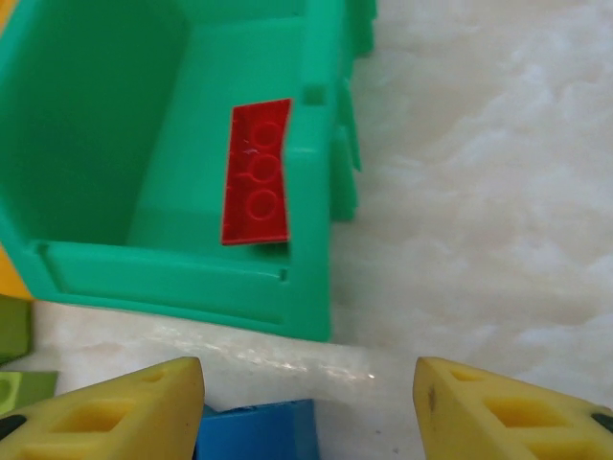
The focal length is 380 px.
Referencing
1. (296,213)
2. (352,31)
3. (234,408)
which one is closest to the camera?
(296,213)

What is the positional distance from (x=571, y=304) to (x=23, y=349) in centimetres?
23.3

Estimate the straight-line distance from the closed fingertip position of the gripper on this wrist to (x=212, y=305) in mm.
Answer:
49

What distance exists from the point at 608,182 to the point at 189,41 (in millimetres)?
220

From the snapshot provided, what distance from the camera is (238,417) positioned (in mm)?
118

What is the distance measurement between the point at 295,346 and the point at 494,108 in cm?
13.4

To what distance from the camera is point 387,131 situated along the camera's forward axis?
17.4 centimetres

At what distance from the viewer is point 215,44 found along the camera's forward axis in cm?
21.3

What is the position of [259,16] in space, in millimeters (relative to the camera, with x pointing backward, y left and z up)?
(-209, 27, 121)

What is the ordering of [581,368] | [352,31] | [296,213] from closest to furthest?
[296,213], [581,368], [352,31]

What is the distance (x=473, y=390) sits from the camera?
0.072 m

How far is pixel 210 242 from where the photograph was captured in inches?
6.78

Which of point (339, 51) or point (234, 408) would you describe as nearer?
point (339, 51)

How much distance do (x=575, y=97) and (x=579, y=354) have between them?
0.347 ft

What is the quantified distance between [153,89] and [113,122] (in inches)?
1.36

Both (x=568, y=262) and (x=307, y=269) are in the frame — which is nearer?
(x=307, y=269)

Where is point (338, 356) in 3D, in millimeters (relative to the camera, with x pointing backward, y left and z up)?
(-147, -12, -48)

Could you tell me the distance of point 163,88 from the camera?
20.4 centimetres

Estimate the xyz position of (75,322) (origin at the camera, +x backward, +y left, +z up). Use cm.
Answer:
(-18.0, 11.2, -4.3)

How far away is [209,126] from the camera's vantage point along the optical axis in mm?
195

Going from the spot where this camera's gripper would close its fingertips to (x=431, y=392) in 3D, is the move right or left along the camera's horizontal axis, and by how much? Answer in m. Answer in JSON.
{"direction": "right", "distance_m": 0.027}

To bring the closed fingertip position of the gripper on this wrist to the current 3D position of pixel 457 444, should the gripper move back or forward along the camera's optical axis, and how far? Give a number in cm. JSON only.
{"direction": "back", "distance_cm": 2.4}

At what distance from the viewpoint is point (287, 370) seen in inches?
5.89

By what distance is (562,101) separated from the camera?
0.521 feet

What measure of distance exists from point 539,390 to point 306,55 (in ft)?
0.306

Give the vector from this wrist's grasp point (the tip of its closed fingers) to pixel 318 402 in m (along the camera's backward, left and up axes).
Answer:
(-0.050, -0.004, -0.029)
